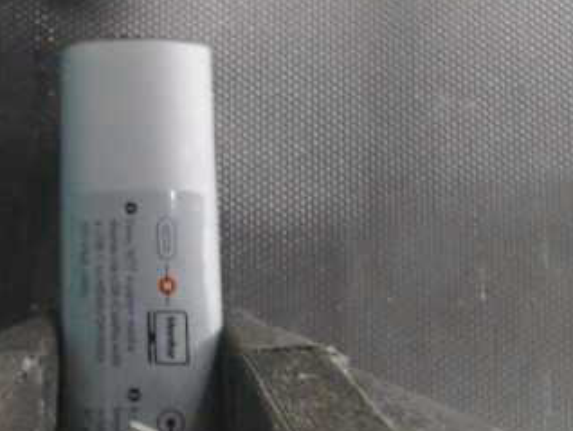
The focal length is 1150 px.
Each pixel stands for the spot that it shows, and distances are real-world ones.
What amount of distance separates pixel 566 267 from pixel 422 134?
29 mm

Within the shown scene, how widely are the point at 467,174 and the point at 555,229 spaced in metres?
0.02

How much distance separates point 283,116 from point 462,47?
30 mm

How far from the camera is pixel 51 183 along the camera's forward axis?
0.554 ft

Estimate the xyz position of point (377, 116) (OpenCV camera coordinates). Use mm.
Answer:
(14, -15, 178)

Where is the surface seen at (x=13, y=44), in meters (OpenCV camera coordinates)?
(-0.041, -0.026, 0.171)

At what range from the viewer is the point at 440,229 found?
0.18 meters

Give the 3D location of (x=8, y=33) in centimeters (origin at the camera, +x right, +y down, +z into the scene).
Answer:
(-4.2, -2.8, 17.1)

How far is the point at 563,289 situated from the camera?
177mm

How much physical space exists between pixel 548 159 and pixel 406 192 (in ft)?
0.07

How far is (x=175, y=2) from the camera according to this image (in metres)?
0.18

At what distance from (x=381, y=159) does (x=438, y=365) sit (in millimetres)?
32

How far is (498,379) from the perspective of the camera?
0.572ft

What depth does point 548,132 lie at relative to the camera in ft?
0.60

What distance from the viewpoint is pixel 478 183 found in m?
0.18

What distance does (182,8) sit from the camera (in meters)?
0.18

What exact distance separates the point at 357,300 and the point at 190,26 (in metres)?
0.05

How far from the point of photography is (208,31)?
0.18 m
